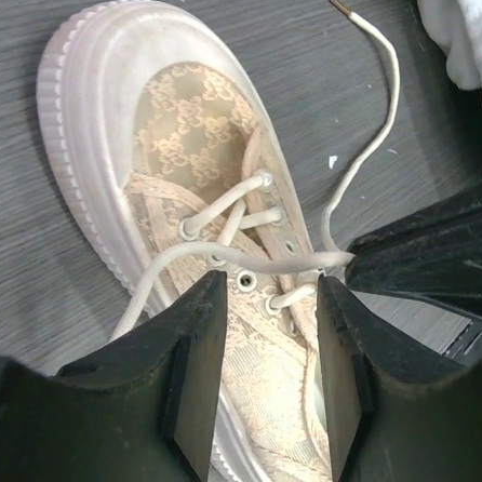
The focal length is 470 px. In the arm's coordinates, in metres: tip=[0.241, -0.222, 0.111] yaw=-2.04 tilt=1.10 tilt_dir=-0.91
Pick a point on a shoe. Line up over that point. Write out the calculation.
Shoe: at (164, 149)
Where the gripper would land: (144, 273)
Offset right in the picture ~ -0.013 m (as if seen from straight overhead; perspective puts the point's pixel right of the landing spot)
Offset up in the picture ~ 0.050 m
Picture right, in the arm's axes = (cos(yaw), sin(yaw)) = (cos(-2.04), sin(-2.04)) = (-0.452, -0.892)
Picture up, in the arm's axes = (-sin(yaw), cos(yaw)) = (0.892, -0.452)
Move = offset right * picture right + offset up * picture up = -0.013 * (-0.452, -0.892) + 0.050 * (0.892, -0.452) = (0.050, -0.011) m
Goal = tip + move = (0.241, -0.222) + (0.050, -0.011) = (0.291, -0.233) m
Distance to move = sqrt(0.050**2 + (-0.011)**2) = 0.051 m
Lined up before moving (within 0.02 m)? 0.051 >= 0.02, so no
